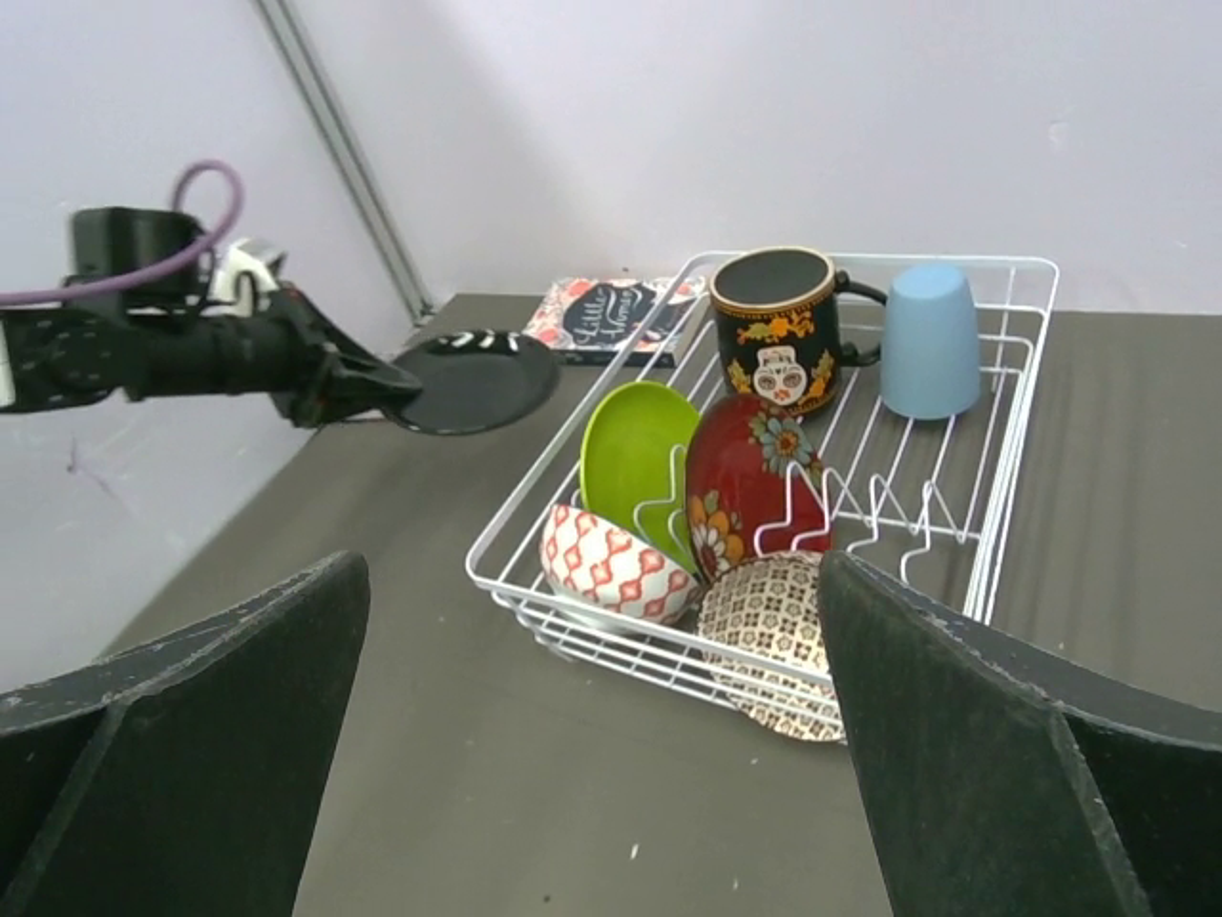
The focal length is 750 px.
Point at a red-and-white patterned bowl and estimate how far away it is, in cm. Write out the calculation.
Pixel: (596, 562)
Edge pixels: (541, 539), (690, 599)
Size in the image = √((690 − 541)² + (599 − 539)²) = 161 px
True size ≈ 10.2 cm
Distance = focal length × true size / size in the image = 750 × 10.2 / 161 = 47.5 cm
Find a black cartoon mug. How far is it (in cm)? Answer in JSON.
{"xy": [783, 352], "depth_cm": 60.3}
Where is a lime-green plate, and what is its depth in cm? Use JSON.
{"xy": [638, 425], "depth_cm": 55.3}
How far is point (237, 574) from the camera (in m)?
0.72
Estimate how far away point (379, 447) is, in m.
0.81
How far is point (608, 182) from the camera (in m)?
0.82
